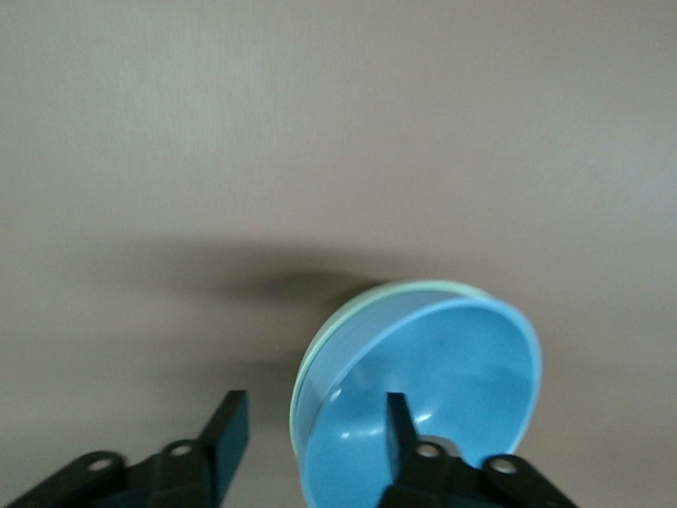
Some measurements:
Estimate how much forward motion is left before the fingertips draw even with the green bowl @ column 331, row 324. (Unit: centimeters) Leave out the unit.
5.3
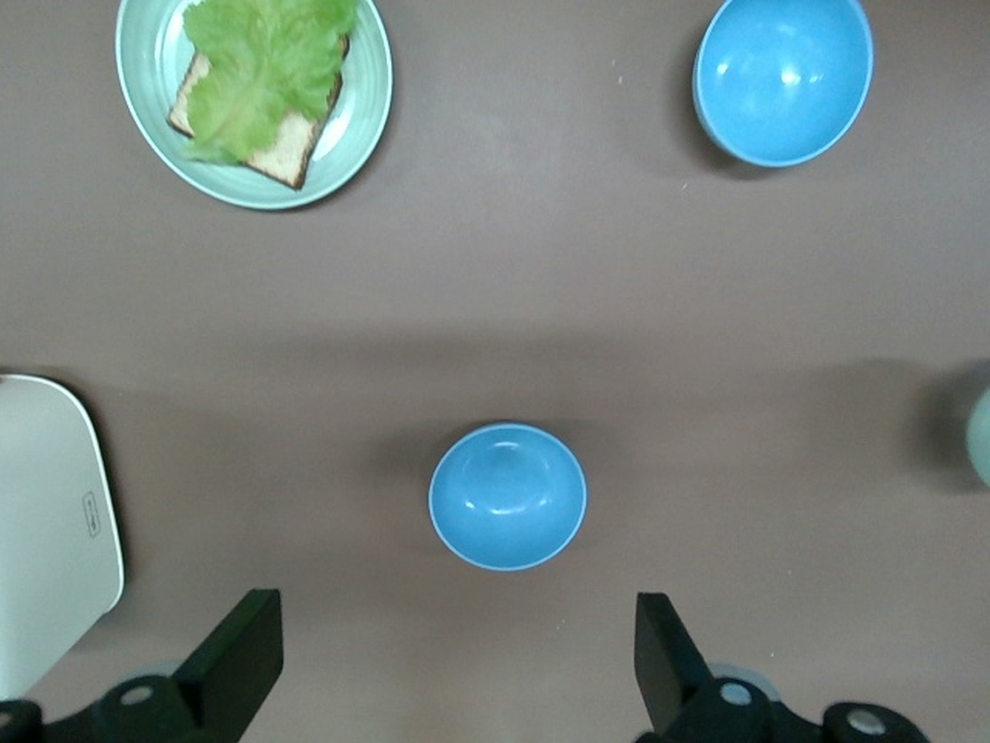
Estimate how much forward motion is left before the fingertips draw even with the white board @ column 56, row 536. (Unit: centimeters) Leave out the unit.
28.9
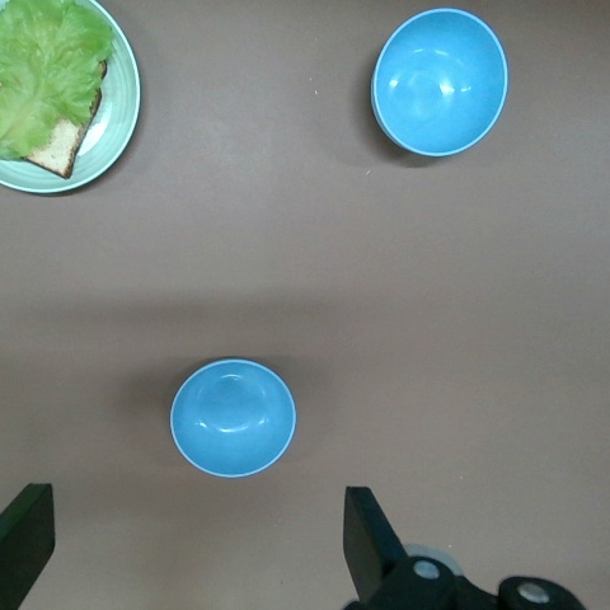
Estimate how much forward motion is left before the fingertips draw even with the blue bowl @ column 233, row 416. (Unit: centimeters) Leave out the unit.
40.6
